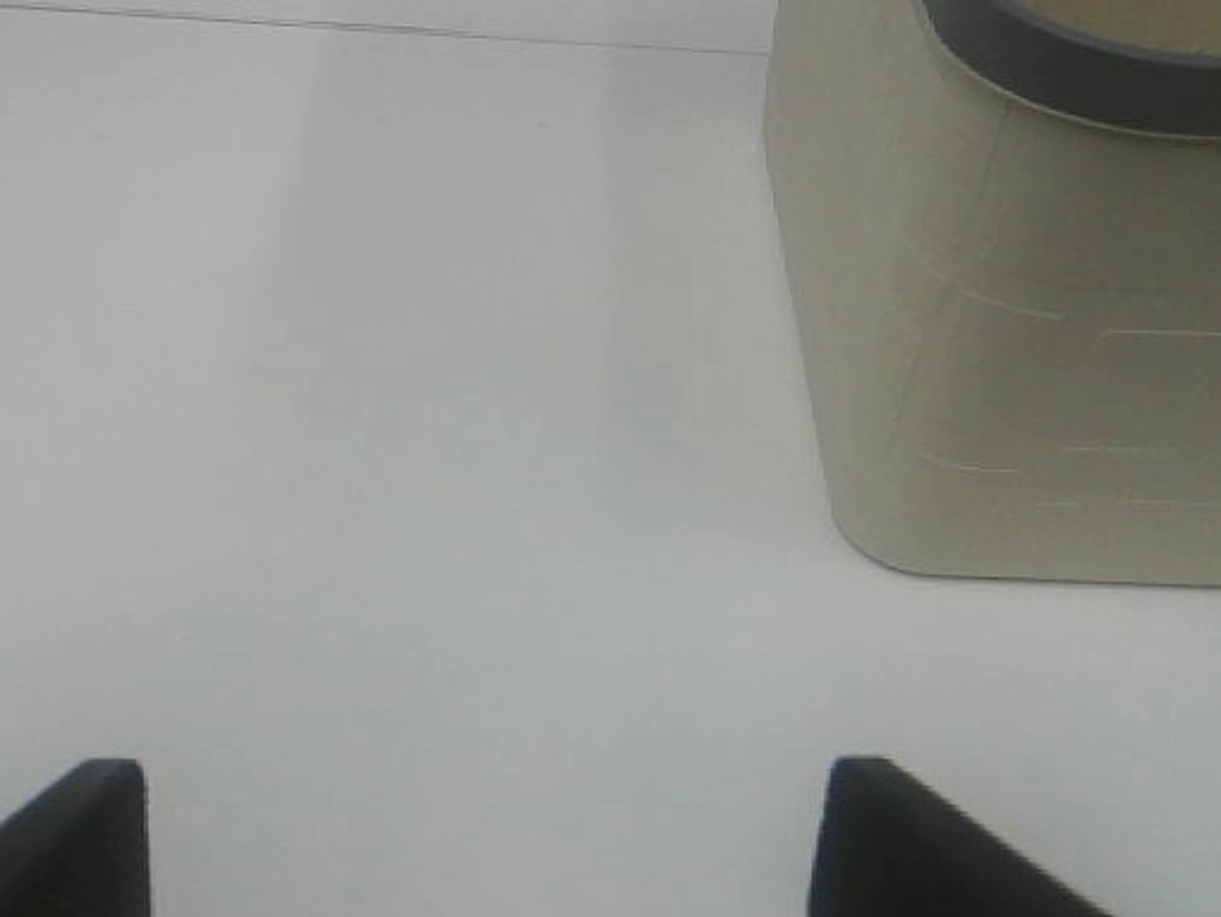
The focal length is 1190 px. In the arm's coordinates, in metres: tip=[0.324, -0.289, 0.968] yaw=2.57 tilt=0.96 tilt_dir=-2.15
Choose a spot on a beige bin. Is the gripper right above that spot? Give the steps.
Beige bin: at (1021, 336)
Going straight down, the gripper lands: below the image
Gap right in the image ≈ 0.159 m
Gap up in the image ≈ 0.198 m
Image right, in the arm's axes = (cos(yaw), sin(yaw)) = (cos(2.57), sin(2.57)) = (-0.841, 0.541)
Image up, in the arm's axes = (-sin(yaw), cos(yaw)) = (-0.541, -0.841)
Move = gap right × image right + gap up × image up = 0.159 × (-0.841, 0.541) + 0.198 × (-0.541, -0.841) = (-0.241, -0.080) m
Target = tip + move = (0.324, -0.289) + (-0.241, -0.080) = (0.083, -0.369) m
Distance to move = √((-0.241)² + (-0.080)²) = 0.254 m
Lined up (within 0.02 m)? 0.254 ≥ 0.02, so no
